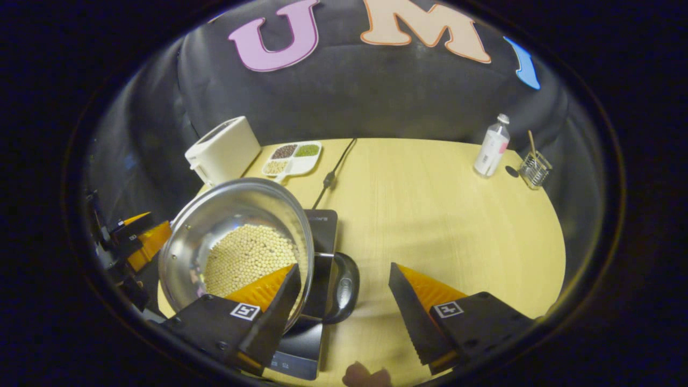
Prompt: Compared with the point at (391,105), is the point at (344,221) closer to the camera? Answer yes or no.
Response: Yes.

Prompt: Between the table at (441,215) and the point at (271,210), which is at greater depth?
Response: The table at (441,215).

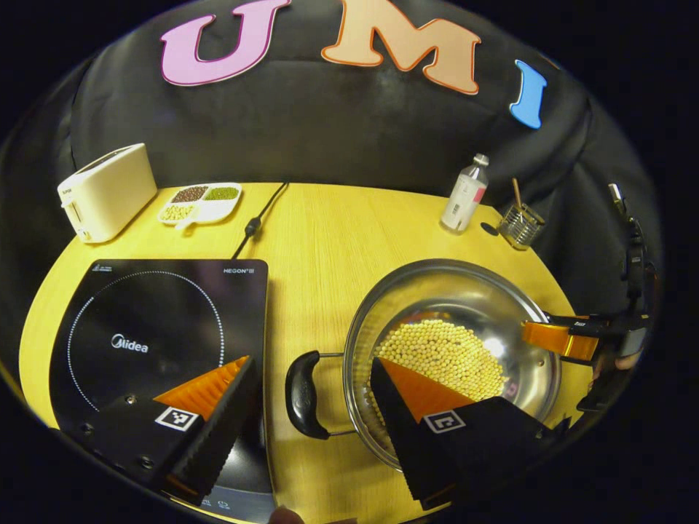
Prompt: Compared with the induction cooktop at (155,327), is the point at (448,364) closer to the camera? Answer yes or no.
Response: No.

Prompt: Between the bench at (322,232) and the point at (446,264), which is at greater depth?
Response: The bench at (322,232).

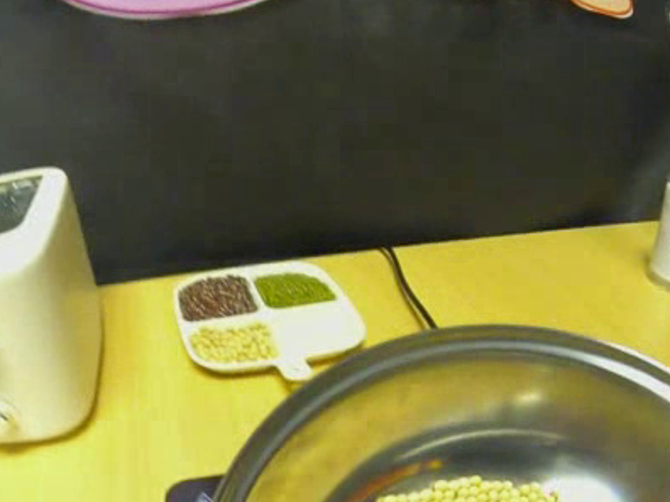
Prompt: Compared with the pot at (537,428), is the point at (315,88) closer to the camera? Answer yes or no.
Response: No.

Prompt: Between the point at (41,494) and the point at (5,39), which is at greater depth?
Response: The point at (5,39).

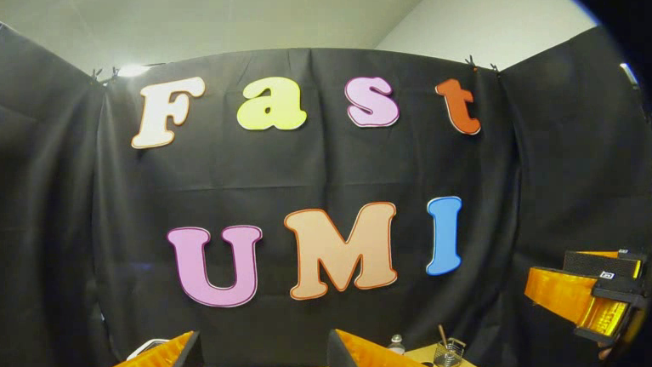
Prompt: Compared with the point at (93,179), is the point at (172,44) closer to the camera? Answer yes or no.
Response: No.

